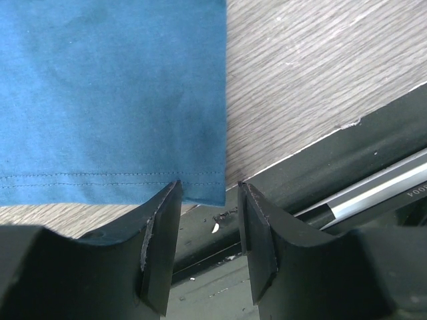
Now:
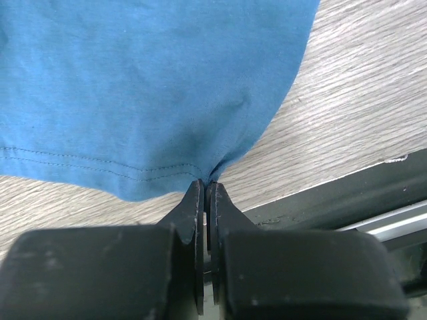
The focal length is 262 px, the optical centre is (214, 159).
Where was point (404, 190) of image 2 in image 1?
[375, 154]
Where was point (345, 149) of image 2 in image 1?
[295, 121]
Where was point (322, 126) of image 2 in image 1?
[264, 100]
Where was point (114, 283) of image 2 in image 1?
on the gripper
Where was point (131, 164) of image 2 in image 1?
[72, 174]
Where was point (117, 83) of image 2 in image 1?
[36, 92]
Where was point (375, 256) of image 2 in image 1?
on the gripper
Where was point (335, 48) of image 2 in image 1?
[261, 9]
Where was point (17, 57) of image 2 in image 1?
out of view
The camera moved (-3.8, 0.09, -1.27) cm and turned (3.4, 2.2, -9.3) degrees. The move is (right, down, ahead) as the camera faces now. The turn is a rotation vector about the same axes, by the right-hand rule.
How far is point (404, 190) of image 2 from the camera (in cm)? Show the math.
In image 1: (375, 154)
Lens distortion: small
With the camera's turn undone = (375, 154) rotated by (-3.4, -2.2, 9.3) degrees = (360, 194)
Shift in x = 360 − 404 = -44 px
Pixels from centre = 360 − 214 = 146 px
Depth = (focal length × move right − pixels from centre × move ahead) / shift = (262 × (-3.8) − 146 × (-1.27)) / (-44) = (-995.6 − (-185.42)) / (-44) = -810.18 / (-44) = 18.4 cm
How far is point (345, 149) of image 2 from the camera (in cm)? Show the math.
In image 1: (295, 121)
Lens distortion: small
With the camera's turn undone = (295, 121) rotated by (-3.4, -2.2, 9.3) degrees = (287, 150)
Shift in x = 287 − 345 = -58 px
Pixels from centre = 287 − 214 = 73 px
Depth = (focal length × move right − pixels from centre × move ahead) / shift = (262 × (-3.8) − 73 × (-1.27)) / (-58) = (-995.6 − (-92.71)) / (-58) = -902.89 / (-58) = 15.6 cm
